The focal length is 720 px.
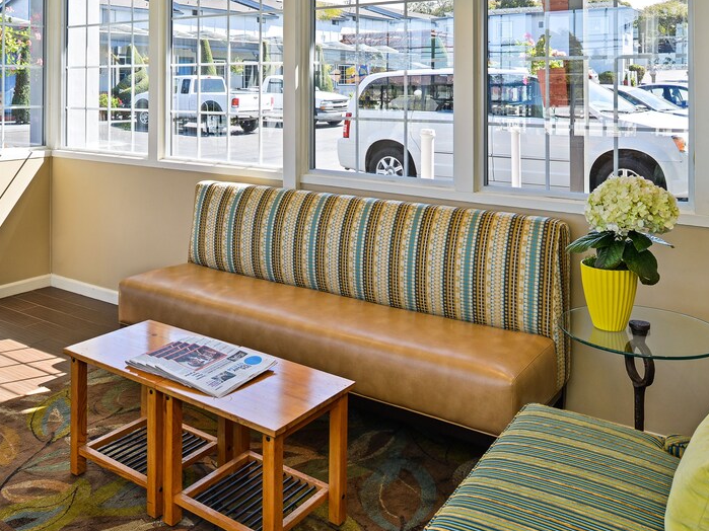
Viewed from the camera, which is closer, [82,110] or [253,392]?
[253,392]

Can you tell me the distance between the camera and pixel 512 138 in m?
3.32

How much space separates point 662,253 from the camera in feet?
9.70

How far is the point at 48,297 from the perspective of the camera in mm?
4966

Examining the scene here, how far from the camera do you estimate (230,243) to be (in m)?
3.90

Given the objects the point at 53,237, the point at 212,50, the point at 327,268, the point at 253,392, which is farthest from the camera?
the point at 53,237

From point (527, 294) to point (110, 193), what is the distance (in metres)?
3.05

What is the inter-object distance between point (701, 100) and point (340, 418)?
1.84 m

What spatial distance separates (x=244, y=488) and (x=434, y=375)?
0.80 m

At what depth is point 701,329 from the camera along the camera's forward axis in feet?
8.27

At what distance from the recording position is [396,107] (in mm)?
3642

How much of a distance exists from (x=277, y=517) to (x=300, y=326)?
3.50ft

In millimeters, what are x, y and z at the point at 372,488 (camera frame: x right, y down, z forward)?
(65, 807, 2633)

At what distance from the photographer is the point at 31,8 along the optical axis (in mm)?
4925

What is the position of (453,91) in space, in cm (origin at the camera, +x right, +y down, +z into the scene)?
(46, -81, 339)

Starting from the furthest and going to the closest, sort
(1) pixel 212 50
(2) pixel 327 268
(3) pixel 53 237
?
(3) pixel 53 237, (1) pixel 212 50, (2) pixel 327 268

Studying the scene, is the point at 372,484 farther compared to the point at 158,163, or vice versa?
the point at 158,163

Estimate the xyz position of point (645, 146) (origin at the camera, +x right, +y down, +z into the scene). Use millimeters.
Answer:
(1199, -492, 3024)

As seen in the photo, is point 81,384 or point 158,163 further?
point 158,163

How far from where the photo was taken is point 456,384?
266cm

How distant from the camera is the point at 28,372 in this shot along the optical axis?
143 inches

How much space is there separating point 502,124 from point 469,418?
4.63 ft

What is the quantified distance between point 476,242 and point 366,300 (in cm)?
61
